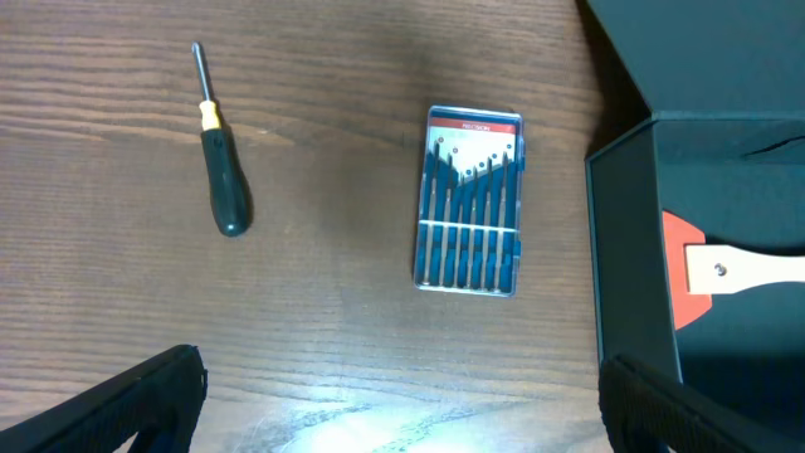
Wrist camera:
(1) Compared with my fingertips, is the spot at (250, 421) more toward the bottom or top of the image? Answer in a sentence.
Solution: The spot at (250, 421) is closer to the bottom edge than the fingertips.
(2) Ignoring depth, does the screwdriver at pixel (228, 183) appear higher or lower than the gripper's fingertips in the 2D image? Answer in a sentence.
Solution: In the 2D image, the screwdriver at pixel (228, 183) appears higher than the gripper's fingertips.
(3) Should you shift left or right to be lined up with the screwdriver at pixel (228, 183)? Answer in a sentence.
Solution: The answer is left.
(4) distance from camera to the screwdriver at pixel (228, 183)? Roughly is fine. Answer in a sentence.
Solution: The screwdriver at pixel (228, 183) sits about 28 centimetres away.
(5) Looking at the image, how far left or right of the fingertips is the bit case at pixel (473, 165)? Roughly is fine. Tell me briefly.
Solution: Should be 5 centimetres to the right.
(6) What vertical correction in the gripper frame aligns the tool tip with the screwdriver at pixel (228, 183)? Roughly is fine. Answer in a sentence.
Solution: For the arm to point straight at the screwdriver at pixel (228, 183), its up/down shift in gripper coordinates is 2 centimetres down.
